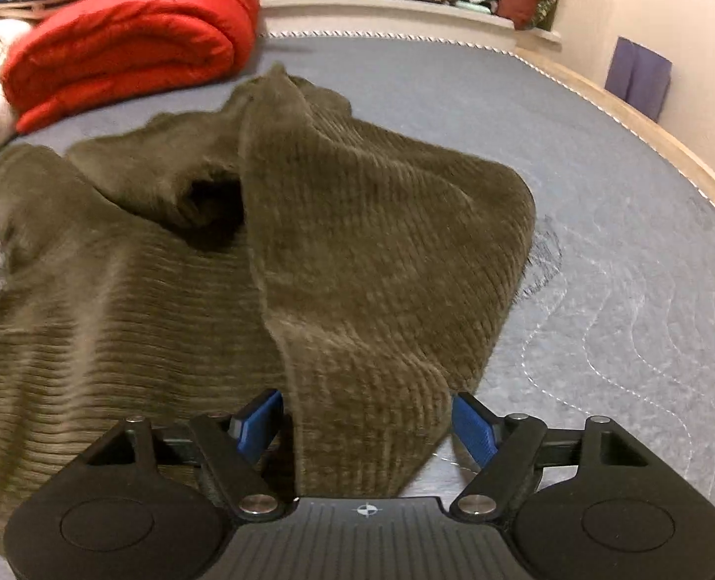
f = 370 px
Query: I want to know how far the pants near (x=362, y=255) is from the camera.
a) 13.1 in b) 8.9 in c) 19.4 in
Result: b)
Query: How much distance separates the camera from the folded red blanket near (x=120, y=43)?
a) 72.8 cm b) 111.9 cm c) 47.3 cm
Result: c)
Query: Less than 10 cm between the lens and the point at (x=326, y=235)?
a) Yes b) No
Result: b)
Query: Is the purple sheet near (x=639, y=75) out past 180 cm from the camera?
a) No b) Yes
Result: a)
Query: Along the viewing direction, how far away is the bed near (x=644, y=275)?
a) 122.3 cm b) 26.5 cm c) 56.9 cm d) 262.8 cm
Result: b)
